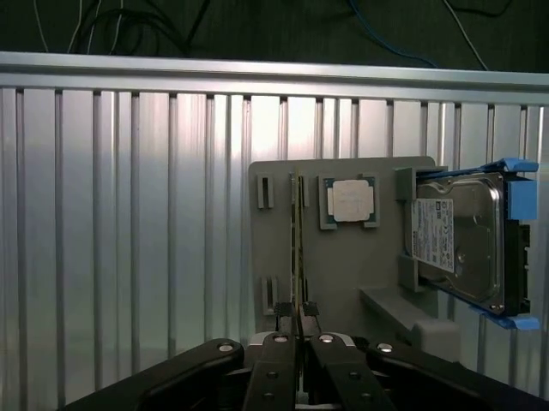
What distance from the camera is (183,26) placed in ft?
3.88

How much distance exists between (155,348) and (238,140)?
24.3cm

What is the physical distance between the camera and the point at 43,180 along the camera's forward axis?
0.35 m

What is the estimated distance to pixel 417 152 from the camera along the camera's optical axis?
0.38 meters

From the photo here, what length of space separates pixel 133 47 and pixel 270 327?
3.874ft

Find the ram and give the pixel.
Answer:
(298, 273)

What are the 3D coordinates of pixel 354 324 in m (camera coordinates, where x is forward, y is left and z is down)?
(0.372, -0.090, 0.128)

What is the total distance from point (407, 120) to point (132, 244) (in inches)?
13.09

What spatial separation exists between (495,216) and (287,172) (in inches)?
7.74

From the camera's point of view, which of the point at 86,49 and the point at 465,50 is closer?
the point at 86,49

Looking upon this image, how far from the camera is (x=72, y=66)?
1.159 feet

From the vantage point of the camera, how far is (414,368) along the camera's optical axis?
0.09 metres

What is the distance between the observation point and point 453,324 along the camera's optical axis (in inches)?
9.49

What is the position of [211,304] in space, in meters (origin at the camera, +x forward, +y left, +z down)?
(0.369, 0.068, 0.104)

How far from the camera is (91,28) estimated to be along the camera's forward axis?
1.18 metres

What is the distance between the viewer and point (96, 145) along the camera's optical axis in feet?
1.18

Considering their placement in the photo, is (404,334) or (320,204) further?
(320,204)

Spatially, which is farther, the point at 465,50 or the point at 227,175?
the point at 465,50
